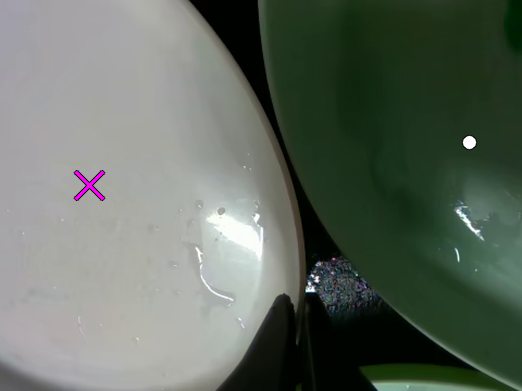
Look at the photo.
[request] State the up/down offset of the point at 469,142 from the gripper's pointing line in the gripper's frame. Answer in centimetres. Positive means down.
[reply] -4.6
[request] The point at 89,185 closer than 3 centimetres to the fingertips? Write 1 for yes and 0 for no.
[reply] 0
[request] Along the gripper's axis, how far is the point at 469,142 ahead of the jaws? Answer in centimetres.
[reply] 1.3
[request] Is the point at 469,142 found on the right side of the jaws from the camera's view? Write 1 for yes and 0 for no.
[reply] 1
